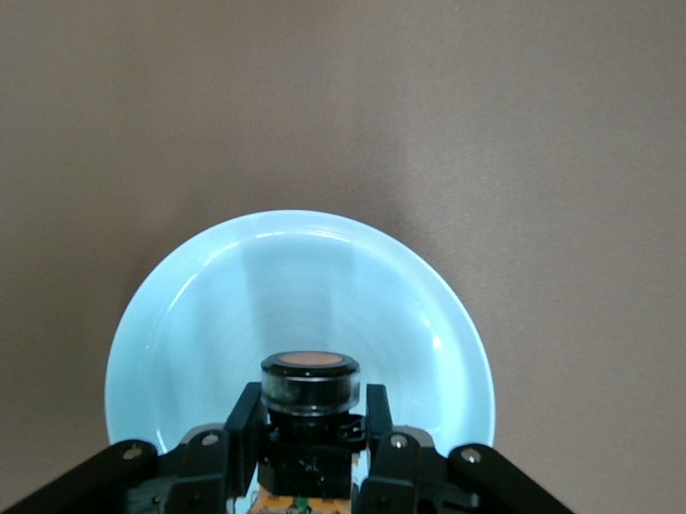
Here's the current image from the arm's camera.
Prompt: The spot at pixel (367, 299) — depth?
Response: About 8.0 inches from the camera.

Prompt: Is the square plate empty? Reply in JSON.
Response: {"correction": "The plate is round, not square."}

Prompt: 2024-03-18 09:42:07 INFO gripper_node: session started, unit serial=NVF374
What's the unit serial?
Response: NVF374

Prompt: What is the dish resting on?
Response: A plain brownish surface

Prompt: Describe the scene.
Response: A shiny, pale bluish dish sits on a plain brownish surface. Black gripper parts with metal screws reach in from the bottom edge, with a dark round part between them.

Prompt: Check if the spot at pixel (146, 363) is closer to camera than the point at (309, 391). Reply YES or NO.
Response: NO.

